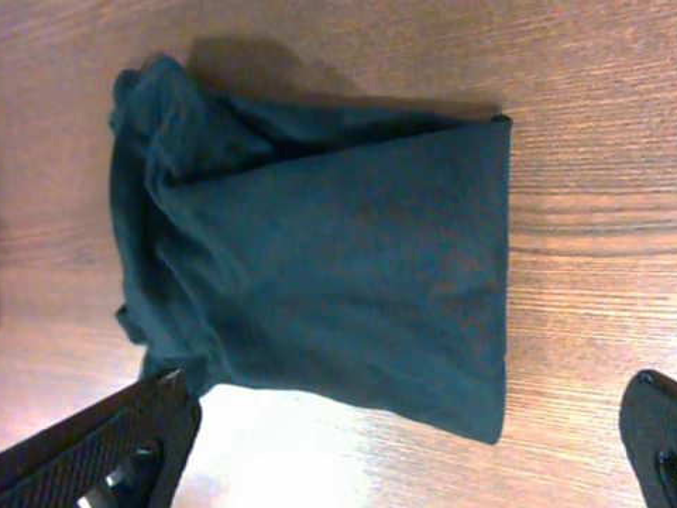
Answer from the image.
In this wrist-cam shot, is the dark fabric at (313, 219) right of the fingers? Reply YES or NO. NO
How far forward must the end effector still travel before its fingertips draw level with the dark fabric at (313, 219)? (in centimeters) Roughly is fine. 15
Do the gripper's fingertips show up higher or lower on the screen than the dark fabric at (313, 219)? lower
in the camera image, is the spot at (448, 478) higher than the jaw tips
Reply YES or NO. NO
